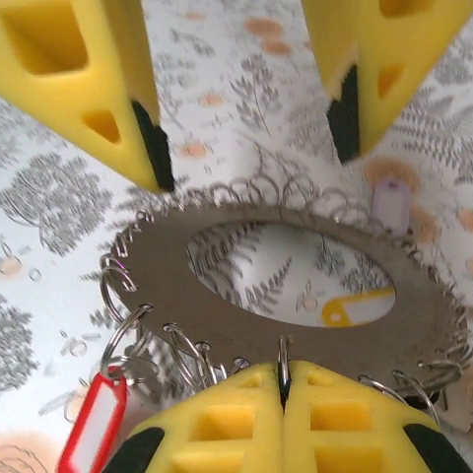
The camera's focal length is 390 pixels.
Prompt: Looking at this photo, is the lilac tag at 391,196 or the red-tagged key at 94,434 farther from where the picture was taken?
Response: The lilac tag

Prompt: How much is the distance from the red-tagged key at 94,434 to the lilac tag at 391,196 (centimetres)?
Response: 19.8cm

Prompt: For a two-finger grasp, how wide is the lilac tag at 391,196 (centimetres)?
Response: 2.3cm

